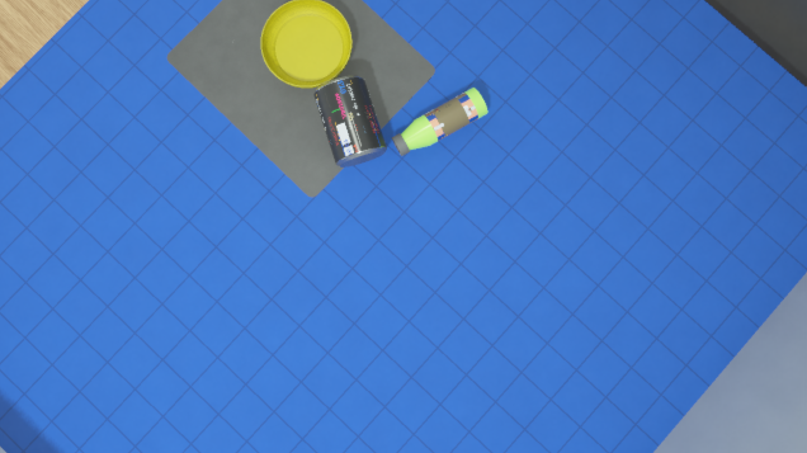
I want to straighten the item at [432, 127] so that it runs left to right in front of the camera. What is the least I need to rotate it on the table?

approximately 29 degrees

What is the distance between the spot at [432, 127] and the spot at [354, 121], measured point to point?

approximately 10.9 centimetres

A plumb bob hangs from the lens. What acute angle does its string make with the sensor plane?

approximately 88 degrees

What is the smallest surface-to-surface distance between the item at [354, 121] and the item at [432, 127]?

approximately 1.2 centimetres

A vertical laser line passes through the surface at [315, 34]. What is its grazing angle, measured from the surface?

approximately 90 degrees

